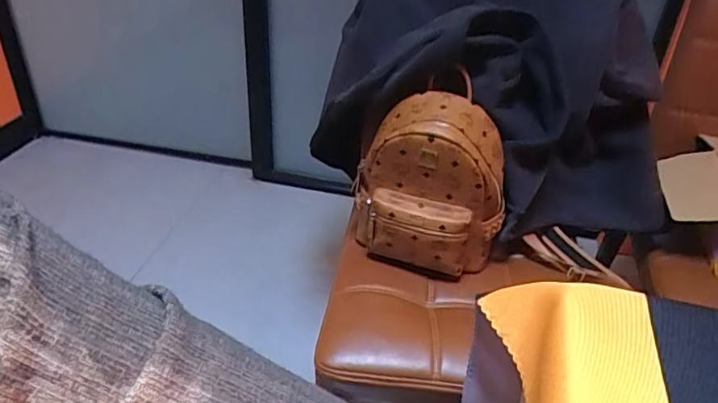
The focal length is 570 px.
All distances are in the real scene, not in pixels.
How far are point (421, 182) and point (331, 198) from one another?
1076mm

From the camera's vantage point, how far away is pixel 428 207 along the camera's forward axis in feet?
2.716

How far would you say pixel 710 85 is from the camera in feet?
3.511

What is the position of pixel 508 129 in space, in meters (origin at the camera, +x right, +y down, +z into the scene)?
(0.234, -0.113, 0.886)

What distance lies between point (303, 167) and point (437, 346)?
1.148m

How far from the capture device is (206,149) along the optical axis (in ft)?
7.551

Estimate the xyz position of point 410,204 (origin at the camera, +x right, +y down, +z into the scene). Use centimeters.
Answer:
(7.6, 0.4, 83.6)

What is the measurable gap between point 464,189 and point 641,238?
0.403m

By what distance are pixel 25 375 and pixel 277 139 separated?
1758 millimetres

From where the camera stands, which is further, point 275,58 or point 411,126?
point 275,58

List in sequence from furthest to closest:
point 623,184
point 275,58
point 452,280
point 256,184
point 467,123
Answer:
point 256,184, point 275,58, point 623,184, point 452,280, point 467,123

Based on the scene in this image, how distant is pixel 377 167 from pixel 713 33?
60.8 centimetres

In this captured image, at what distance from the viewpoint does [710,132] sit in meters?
1.055

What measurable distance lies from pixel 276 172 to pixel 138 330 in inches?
70.23

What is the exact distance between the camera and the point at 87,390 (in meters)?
0.172

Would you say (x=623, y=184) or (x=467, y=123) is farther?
(x=623, y=184)

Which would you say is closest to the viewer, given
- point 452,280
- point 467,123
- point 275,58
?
point 467,123

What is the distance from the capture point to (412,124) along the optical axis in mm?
784

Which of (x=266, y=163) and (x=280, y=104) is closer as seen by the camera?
(x=280, y=104)

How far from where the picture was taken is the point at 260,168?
2.027 meters

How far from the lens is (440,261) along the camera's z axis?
2.832 ft

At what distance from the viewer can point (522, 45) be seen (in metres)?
0.795

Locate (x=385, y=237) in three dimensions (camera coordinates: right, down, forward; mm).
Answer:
(40, 55, 864)
